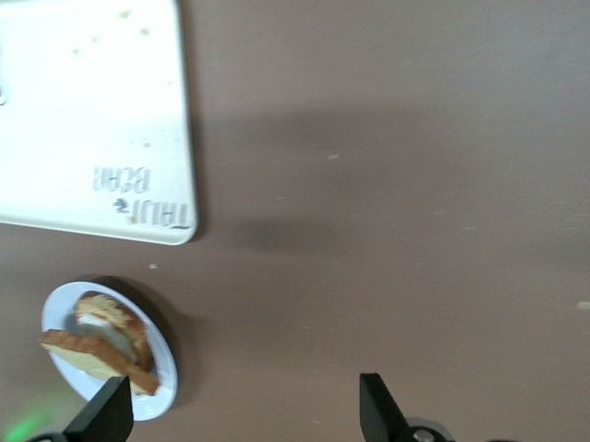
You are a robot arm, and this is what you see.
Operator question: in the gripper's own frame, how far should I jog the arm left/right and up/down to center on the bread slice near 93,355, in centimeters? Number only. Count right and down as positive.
[-19.0, 10.4]
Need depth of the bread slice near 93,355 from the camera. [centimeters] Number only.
43.8
